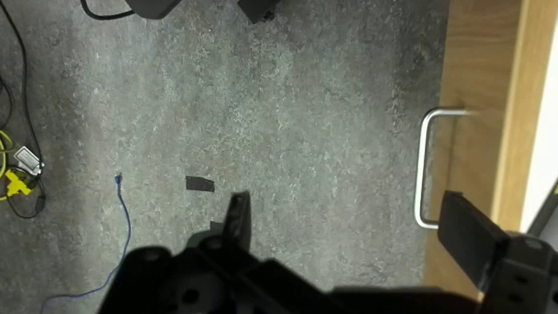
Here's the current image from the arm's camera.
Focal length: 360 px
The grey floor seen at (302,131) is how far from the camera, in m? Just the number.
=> 1.082
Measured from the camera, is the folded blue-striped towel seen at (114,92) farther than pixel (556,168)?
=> not in frame
